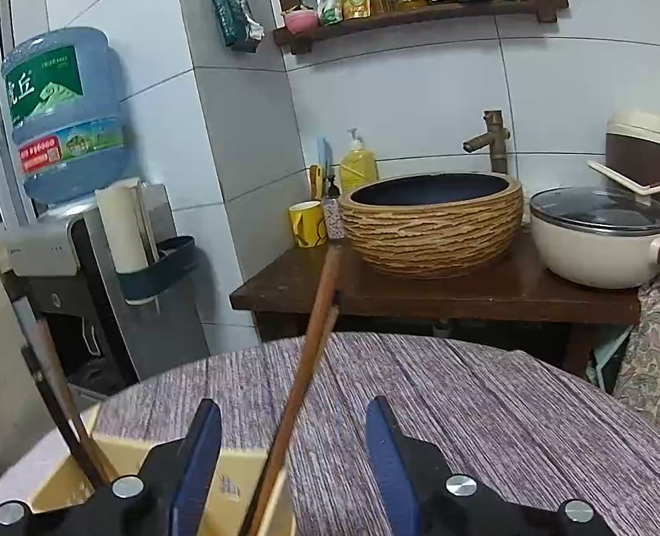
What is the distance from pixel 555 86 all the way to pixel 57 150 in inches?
43.91

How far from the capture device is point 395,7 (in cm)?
83.0

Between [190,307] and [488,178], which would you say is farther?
[190,307]

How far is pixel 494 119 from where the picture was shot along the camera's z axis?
0.842 m

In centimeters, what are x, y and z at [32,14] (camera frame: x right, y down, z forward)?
(-79.7, -74.4, 76.0)

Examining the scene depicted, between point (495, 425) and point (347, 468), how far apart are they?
155 mm

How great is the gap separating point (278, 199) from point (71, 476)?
89.0 centimetres

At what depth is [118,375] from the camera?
2.553 ft

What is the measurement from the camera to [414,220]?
2.180ft

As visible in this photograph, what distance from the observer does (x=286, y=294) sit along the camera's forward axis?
0.792 metres

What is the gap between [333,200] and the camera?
101.1 centimetres

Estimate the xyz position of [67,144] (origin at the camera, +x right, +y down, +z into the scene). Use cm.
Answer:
(-50.8, -25.7, 67.0)

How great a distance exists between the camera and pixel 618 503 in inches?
9.52

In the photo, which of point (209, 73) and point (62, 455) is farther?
point (209, 73)

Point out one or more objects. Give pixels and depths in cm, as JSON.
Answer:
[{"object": "brown chopstick", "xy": [294, 403], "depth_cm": 17.3}, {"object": "white pot", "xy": [600, 239], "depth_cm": 52.1}, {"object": "purple tablecloth", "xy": [526, 439], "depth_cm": 34.3}, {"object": "woven basin", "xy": [432, 225], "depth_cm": 65.8}]

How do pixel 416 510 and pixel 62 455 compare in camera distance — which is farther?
pixel 62 455

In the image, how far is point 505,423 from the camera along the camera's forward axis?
1.219 feet

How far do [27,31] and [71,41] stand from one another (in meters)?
0.383
